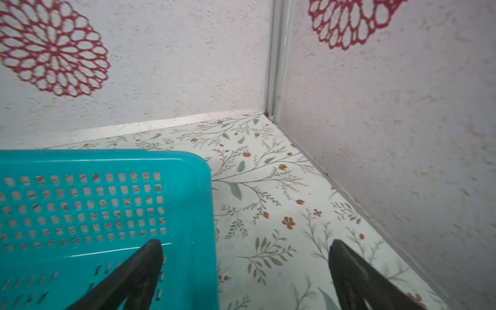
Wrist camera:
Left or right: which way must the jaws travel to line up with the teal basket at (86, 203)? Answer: left
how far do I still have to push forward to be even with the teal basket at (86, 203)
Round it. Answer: ~0.07m
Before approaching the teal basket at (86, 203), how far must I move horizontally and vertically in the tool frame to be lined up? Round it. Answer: left: 0.16m / down: 0.03m
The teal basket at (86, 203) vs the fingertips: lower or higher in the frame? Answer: higher
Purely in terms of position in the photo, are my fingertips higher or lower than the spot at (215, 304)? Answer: higher
